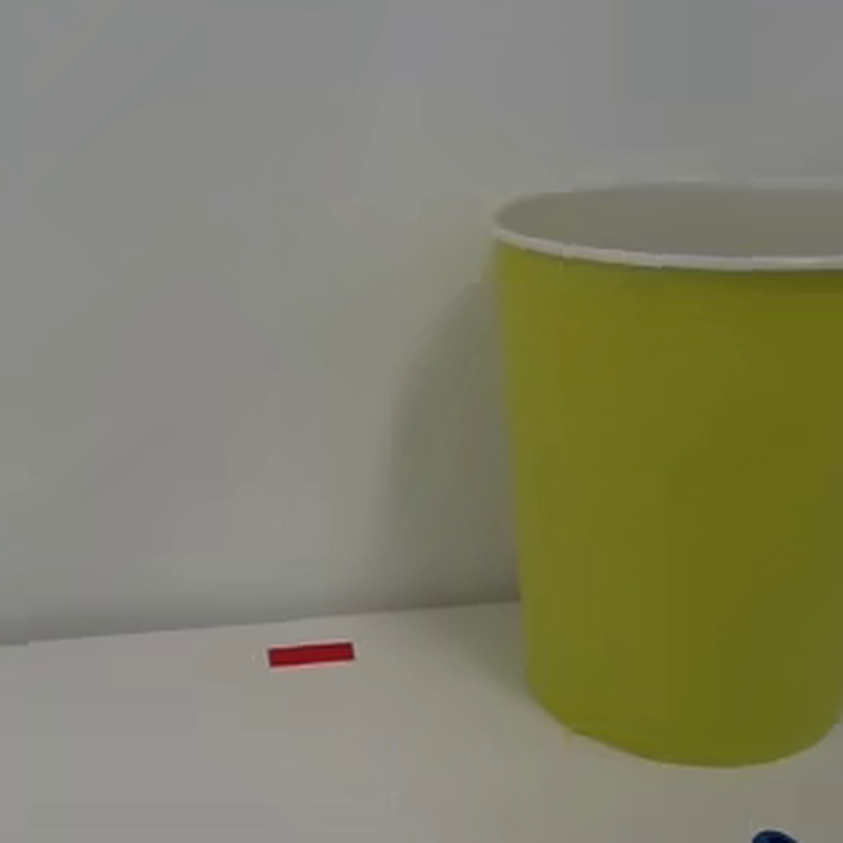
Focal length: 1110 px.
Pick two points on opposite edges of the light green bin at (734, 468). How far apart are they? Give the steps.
True size ≈ 28.0 cm
Edge pixels: (749, 185), (749, 765)
Apparent size = 765 − 185 = 580 px
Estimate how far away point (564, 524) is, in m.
0.47
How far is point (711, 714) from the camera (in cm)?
48.3
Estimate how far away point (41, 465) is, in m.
0.59
